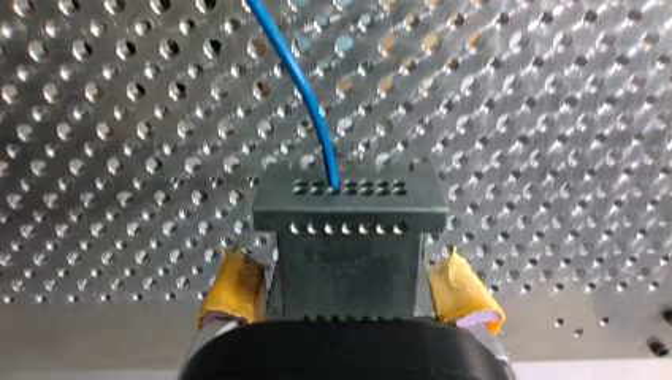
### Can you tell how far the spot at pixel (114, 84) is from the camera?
229 mm

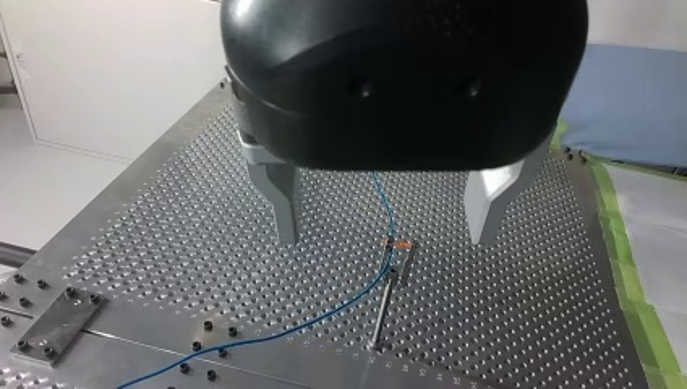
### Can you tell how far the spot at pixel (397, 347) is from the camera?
596 mm

